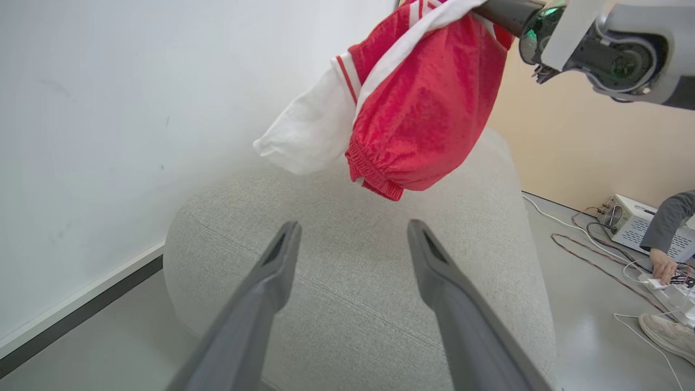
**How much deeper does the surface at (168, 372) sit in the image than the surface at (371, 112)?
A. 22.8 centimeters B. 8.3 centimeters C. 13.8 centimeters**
A

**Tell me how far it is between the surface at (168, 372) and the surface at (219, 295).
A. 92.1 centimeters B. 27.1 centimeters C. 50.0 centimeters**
B

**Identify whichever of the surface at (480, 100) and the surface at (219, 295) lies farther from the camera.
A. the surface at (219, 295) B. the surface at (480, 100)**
A

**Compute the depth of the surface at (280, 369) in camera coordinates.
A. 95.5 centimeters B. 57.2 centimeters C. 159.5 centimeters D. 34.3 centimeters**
D

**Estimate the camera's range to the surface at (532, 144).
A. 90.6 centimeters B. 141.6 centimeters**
B

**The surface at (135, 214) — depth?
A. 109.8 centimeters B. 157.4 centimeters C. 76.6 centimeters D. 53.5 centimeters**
D

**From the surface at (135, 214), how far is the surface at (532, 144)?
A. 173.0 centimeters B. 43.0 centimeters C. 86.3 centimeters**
A

